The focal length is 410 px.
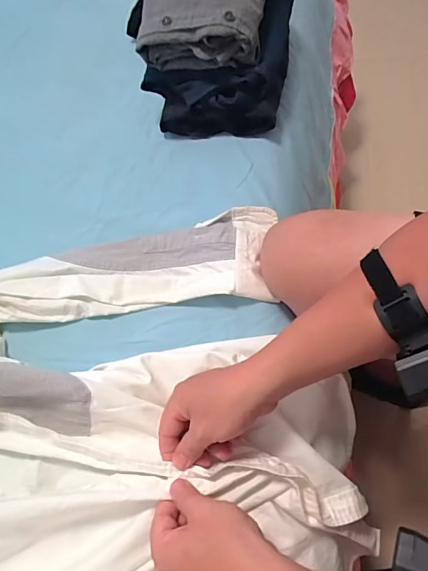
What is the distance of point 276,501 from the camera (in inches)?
15.42

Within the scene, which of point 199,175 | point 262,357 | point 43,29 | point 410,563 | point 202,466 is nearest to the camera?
point 410,563

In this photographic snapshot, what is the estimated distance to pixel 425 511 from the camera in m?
0.738

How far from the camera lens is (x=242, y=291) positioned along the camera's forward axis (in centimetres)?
47.8

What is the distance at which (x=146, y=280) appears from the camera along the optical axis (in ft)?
1.737

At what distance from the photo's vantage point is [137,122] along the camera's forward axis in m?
0.702

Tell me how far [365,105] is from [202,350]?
1.247 metres

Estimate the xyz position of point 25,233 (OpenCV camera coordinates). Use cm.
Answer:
(-26.4, -7.2, 65.4)

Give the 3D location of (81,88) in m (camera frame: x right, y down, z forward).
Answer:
(-0.214, -0.332, 0.760)

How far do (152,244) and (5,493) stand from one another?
0.310m

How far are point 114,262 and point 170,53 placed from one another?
299 millimetres

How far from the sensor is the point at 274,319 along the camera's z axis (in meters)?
0.479

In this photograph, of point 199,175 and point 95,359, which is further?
point 199,175

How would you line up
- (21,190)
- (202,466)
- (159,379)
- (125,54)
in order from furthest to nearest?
(125,54) > (21,190) > (159,379) > (202,466)

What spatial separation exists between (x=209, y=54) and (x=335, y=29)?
63.2 centimetres

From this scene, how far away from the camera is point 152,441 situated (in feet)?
1.420

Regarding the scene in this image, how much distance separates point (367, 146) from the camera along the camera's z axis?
1370mm

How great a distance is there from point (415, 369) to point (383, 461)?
60.5cm

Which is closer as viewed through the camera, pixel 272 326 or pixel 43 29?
pixel 272 326

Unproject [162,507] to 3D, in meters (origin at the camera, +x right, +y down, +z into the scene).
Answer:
(-0.042, 0.203, 0.374)

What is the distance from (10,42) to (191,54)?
0.547 metres

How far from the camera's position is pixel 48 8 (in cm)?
97.7

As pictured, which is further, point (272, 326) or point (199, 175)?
point (199, 175)
